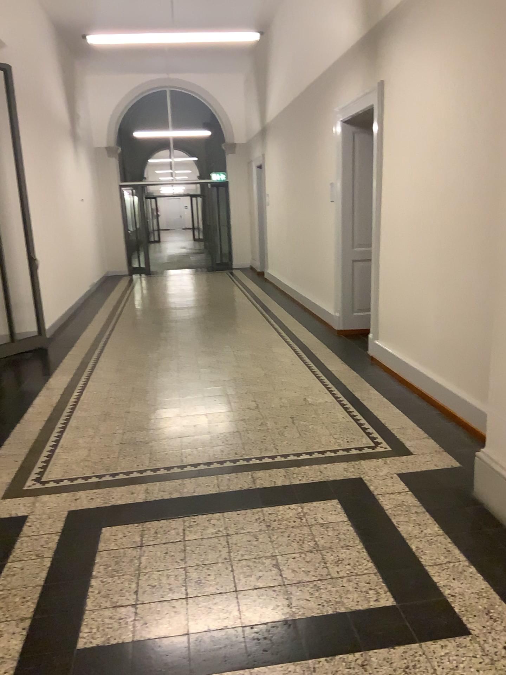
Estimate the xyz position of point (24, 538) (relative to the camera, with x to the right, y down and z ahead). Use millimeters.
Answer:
(-1095, 997, 2688)

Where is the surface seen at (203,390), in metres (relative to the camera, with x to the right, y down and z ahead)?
(-0.40, 0.50, 4.62)

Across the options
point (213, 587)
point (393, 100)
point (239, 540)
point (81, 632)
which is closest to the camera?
point (81, 632)

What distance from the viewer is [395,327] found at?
472 centimetres

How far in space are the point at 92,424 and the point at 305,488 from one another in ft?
5.75

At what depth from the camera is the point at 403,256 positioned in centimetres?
451

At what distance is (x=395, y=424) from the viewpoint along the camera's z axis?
382 centimetres

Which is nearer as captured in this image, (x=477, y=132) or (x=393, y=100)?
(x=477, y=132)

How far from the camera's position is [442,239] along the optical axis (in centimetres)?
382

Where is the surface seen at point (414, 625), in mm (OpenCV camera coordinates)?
(589, 1072, 2037)

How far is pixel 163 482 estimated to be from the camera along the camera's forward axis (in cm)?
318

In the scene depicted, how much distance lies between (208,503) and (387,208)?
2956 mm

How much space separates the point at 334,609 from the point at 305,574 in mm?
225

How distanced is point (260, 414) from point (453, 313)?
4.95 ft

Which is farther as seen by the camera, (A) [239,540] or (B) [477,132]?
(B) [477,132]

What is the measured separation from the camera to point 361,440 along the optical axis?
142 inches

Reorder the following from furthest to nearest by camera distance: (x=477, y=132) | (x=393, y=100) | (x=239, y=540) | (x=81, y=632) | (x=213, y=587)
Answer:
(x=393, y=100) → (x=477, y=132) → (x=239, y=540) → (x=213, y=587) → (x=81, y=632)

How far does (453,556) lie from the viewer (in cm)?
241

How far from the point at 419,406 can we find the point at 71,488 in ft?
8.13

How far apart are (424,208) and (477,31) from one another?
1194 millimetres

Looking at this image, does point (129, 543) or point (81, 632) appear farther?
point (129, 543)

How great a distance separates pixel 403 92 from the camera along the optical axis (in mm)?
4355

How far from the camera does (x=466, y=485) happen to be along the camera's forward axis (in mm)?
2994
